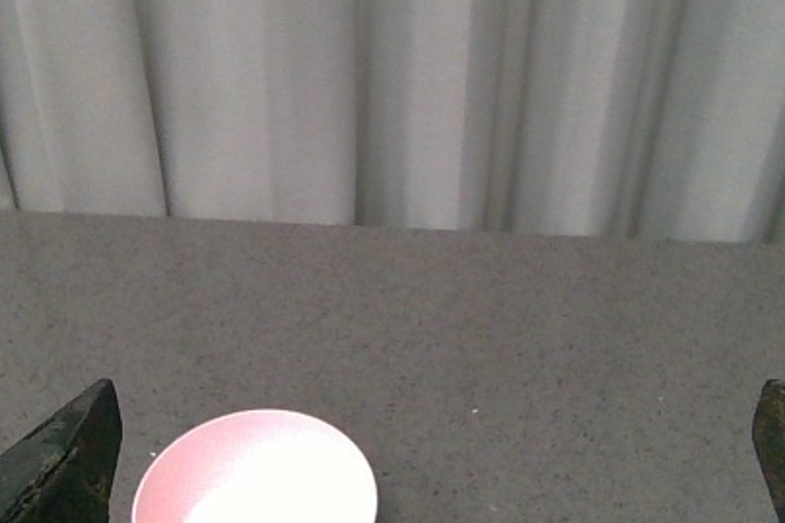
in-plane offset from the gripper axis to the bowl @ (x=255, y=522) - 7 centimeters to the left; 29 centimeters down
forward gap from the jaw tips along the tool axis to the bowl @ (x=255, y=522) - 21 centimeters
